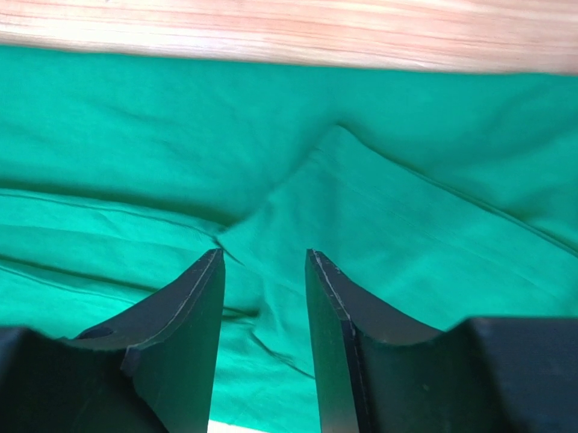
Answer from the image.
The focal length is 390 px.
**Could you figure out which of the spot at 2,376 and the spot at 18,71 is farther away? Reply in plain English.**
The farther one is the spot at 18,71.

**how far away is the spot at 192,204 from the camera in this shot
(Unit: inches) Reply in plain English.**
The camera is 8.6 inches from the spot at 192,204.

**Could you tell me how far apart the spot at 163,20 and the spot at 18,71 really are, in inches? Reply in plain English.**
Around 3.5 inches.

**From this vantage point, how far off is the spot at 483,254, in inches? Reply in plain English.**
It's roughly 8.7 inches from the lens.

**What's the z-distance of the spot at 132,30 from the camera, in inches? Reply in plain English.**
Somewhere near 7.6 inches.

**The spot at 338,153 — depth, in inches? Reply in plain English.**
I'd estimate 8.0 inches.

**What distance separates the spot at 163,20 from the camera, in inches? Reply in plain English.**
The spot at 163,20 sits about 7.5 inches away.

